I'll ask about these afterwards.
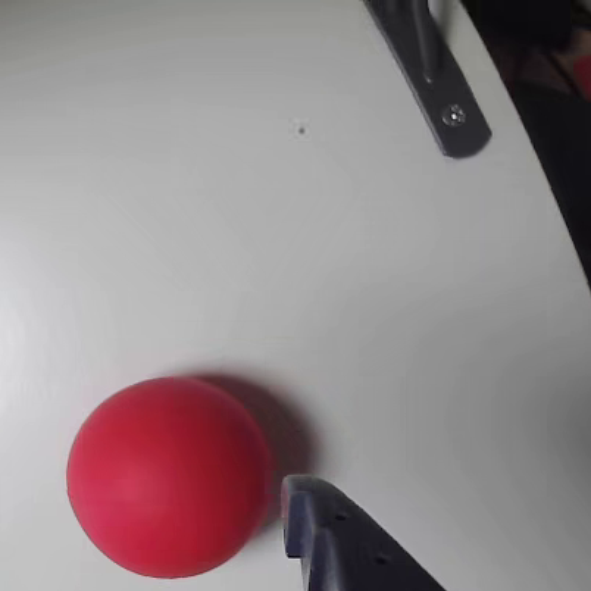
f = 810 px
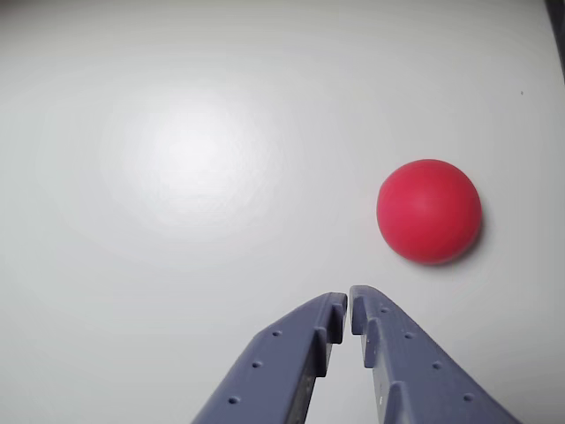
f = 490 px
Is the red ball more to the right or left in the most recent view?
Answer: Right
